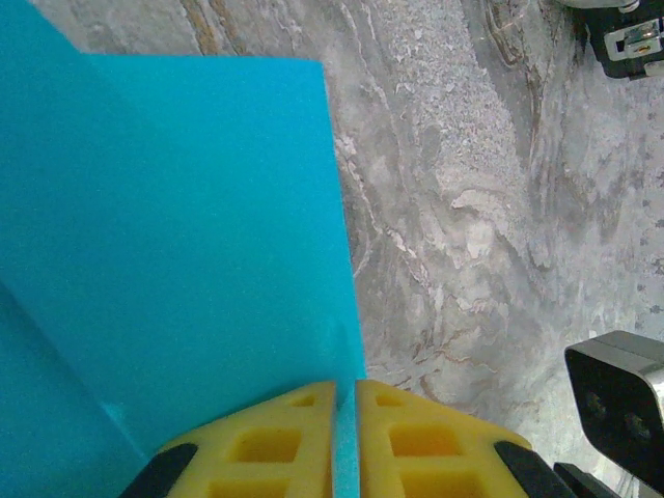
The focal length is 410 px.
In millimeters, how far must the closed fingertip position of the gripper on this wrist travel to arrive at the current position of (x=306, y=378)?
12

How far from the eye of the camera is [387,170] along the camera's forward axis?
11.5 centimetres

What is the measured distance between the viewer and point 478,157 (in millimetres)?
156

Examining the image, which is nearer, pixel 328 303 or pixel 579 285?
pixel 328 303

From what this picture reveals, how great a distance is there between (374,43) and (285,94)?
40 mm

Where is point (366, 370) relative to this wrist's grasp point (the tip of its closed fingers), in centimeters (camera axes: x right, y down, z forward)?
(0.7, -0.1, 2.0)

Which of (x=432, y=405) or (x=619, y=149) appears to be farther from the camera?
(x=619, y=149)

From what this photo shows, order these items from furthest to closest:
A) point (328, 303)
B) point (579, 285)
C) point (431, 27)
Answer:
point (579, 285), point (431, 27), point (328, 303)

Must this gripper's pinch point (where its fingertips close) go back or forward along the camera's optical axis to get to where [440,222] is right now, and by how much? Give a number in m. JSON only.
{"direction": "forward", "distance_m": 0.044}

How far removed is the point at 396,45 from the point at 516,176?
9.8 cm

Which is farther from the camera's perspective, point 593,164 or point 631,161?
point 631,161

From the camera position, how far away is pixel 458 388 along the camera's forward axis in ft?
0.505

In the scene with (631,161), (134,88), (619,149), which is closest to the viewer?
(134,88)

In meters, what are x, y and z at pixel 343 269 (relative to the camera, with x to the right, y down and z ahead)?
(0.002, 0.005, 0.099)

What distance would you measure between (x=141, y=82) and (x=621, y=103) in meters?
0.422

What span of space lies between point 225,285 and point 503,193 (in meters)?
0.141

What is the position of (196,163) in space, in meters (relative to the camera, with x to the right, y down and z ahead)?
(-0.024, -0.015, 0.069)

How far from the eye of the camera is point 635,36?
0.218 meters

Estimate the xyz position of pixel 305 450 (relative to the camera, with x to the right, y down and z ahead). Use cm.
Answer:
(-0.5, 3.0, 6.1)

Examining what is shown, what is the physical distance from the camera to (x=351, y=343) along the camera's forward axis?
0.331 feet

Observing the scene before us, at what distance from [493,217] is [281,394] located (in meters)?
0.122

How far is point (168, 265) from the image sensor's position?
0.218 ft

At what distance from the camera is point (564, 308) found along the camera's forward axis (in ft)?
0.844

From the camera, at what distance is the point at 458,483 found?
0.058 meters

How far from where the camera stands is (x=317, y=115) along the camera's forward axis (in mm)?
89

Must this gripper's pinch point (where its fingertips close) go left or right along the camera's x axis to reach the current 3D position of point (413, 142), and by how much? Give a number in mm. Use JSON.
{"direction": "right", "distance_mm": 22}
